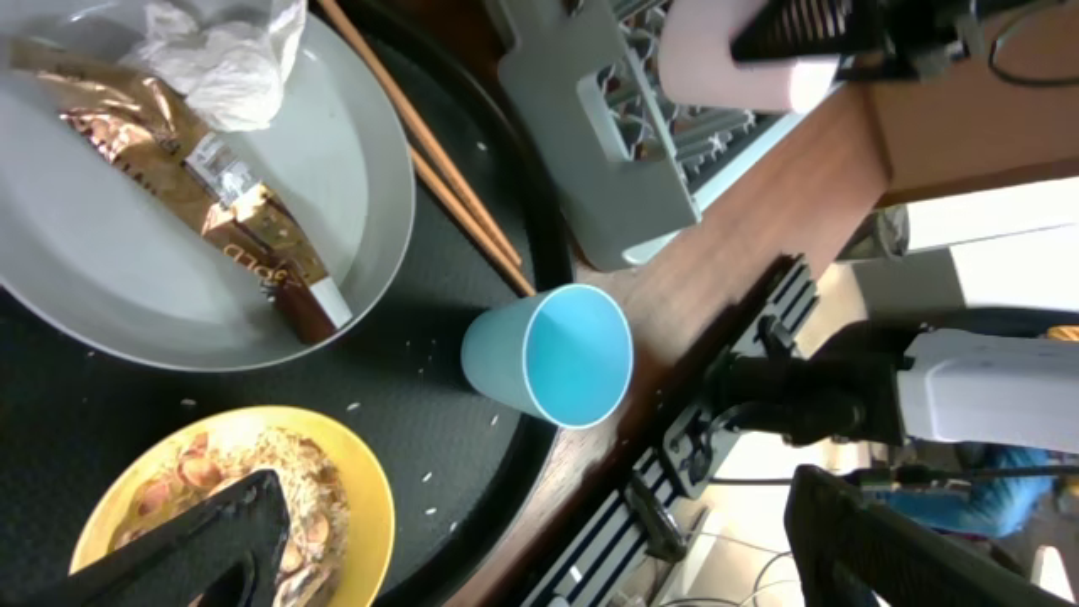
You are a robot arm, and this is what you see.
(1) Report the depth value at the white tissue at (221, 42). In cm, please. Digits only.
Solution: 24.6
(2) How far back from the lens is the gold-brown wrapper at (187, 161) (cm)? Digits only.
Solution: 24.6
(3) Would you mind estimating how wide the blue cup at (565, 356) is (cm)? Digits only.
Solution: 10.0
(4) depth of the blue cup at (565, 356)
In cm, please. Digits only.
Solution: 34.0
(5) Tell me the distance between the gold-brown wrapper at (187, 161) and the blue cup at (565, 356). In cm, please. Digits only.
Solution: 22.2
